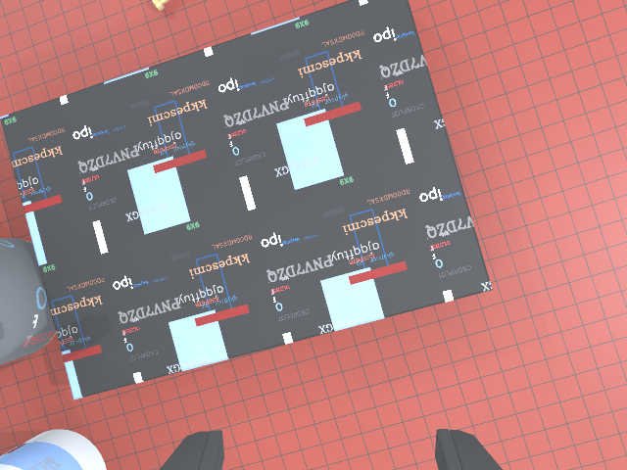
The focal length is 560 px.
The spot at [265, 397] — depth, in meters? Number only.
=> 0.238
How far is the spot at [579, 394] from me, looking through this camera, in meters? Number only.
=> 0.223
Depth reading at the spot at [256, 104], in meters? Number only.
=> 0.213
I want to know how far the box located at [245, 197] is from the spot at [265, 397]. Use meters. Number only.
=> 0.087
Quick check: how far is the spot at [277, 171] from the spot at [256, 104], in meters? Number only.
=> 0.027
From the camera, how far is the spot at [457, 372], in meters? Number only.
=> 0.229
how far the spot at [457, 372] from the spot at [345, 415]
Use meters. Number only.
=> 0.049
